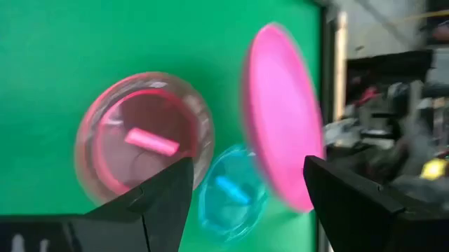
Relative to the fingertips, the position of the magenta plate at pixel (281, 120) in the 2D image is higher.
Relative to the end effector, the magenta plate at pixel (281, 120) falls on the right.
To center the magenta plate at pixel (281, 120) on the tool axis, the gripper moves 5.2 cm right and 2.3 cm down.
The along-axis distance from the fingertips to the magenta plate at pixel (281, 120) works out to 15.0 cm.
